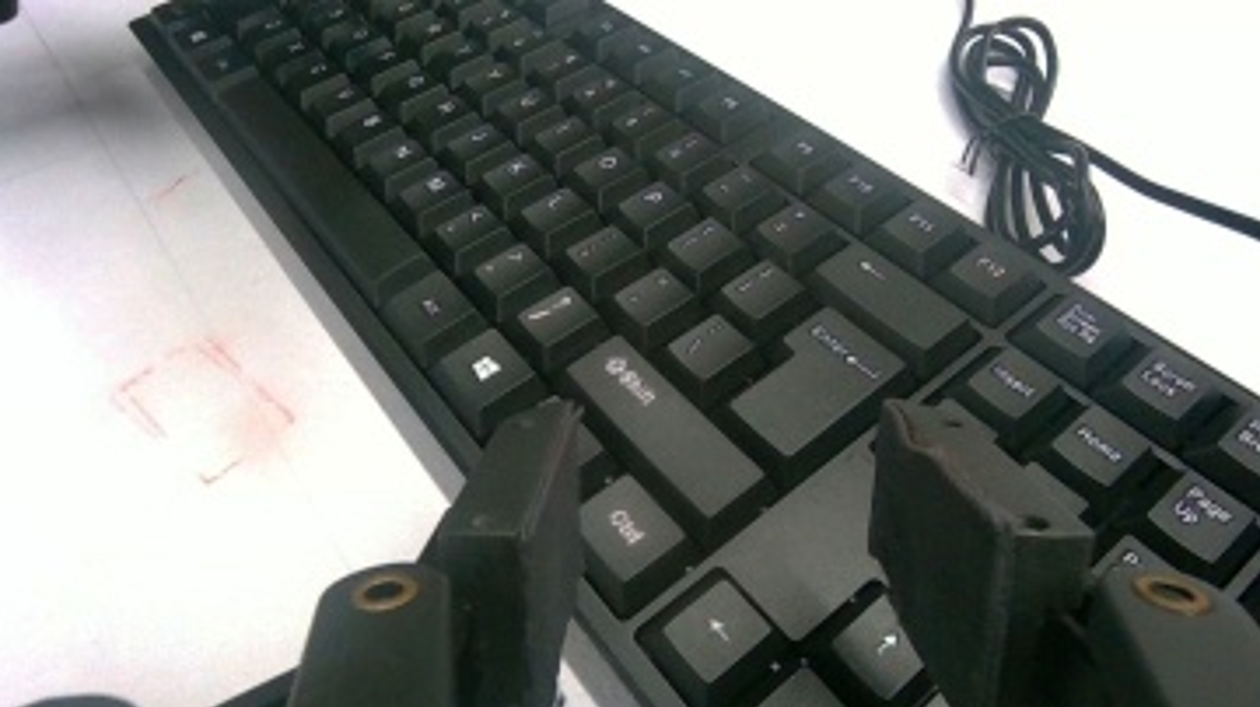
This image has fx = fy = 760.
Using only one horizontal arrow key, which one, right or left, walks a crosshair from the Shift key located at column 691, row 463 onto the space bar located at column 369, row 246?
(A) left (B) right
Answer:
A
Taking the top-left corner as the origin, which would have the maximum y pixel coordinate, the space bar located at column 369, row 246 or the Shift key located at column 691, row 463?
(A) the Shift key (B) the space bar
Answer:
A
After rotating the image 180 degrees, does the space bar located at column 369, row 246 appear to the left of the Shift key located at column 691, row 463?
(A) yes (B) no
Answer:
B
